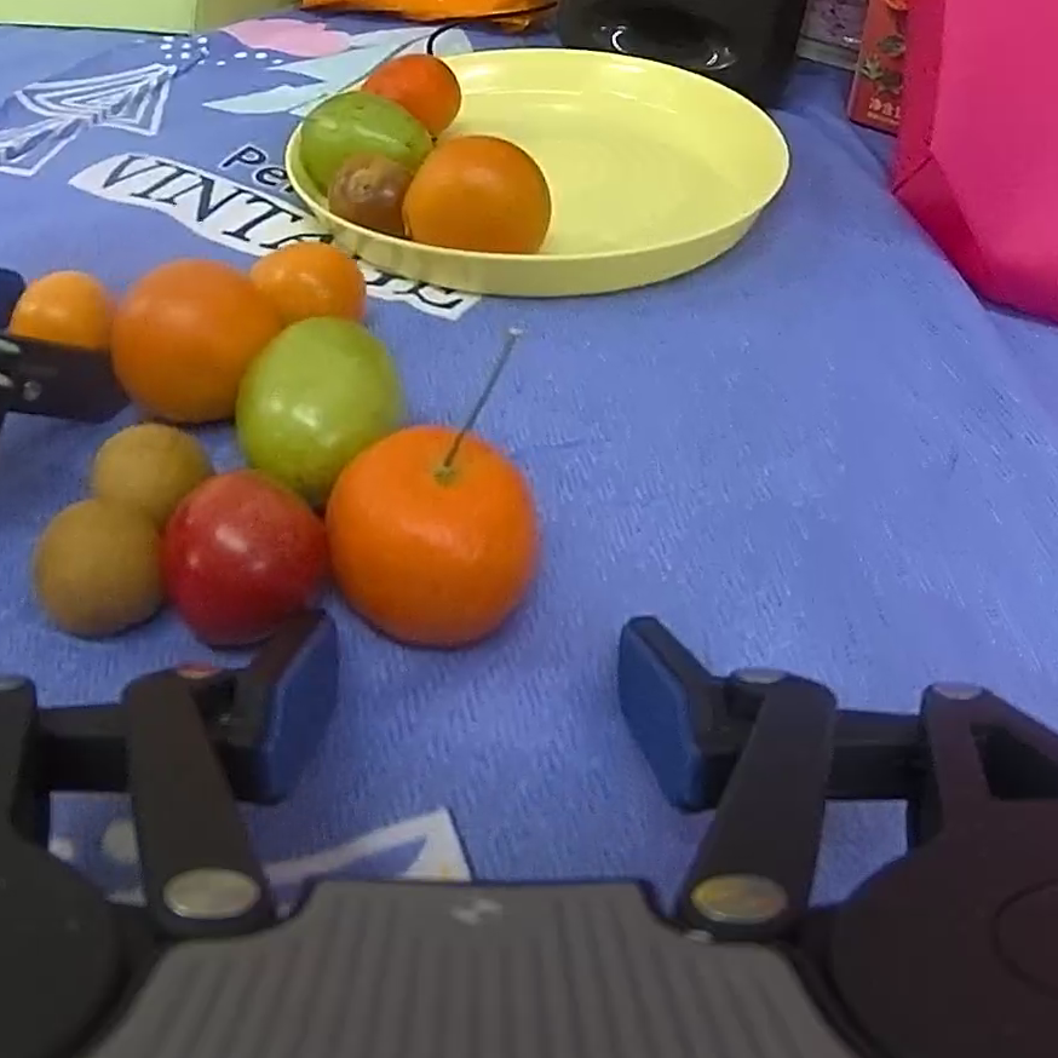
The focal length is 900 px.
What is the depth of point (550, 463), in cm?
21.2
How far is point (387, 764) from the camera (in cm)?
14.4
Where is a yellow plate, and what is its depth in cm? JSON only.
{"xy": [661, 166], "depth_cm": 33.6}
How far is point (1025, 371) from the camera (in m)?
0.243
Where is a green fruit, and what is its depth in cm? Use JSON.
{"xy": [352, 122], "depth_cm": 30.1}
